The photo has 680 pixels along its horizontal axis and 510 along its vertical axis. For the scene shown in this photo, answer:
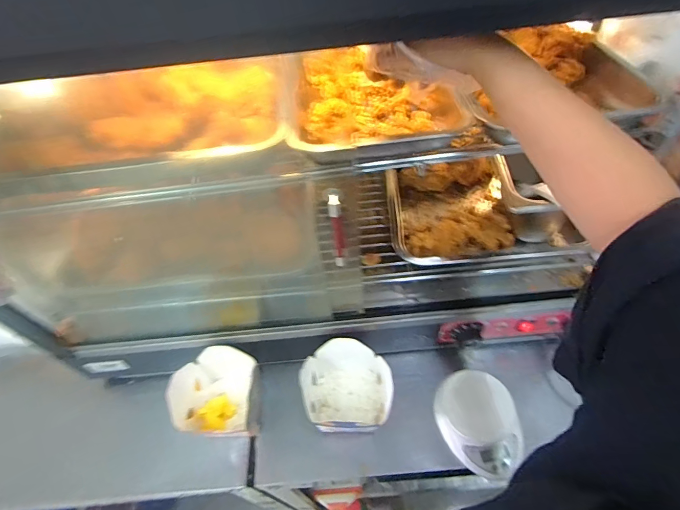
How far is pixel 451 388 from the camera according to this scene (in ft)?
1.94

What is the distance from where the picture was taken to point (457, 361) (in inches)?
27.22

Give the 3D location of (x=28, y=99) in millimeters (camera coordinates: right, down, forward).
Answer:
(-418, -208, 496)

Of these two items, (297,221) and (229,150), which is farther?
(297,221)

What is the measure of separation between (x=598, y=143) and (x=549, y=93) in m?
0.05

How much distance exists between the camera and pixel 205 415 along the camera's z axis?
22.51 inches

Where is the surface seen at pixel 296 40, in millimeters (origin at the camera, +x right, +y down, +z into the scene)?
(-62, -306, 529)

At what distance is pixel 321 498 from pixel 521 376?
0.47 meters

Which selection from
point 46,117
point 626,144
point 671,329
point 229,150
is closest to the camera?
point 671,329

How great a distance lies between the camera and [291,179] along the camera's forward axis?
44.9cm

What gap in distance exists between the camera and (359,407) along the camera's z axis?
1.929ft

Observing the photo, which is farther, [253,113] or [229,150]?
[253,113]

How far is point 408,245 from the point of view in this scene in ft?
1.79

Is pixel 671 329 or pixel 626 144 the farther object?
pixel 626 144

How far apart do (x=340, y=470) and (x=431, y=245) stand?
41.6 cm

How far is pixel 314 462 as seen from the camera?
63.2 cm

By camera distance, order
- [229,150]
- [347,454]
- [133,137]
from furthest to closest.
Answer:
[347,454] → [133,137] → [229,150]

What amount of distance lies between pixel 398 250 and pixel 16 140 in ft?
1.76

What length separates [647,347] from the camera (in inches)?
10.79

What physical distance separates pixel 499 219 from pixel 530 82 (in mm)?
295

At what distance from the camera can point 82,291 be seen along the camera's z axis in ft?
1.77

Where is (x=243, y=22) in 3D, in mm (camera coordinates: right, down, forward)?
(-131, -316, 502)

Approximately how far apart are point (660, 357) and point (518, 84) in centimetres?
23.2
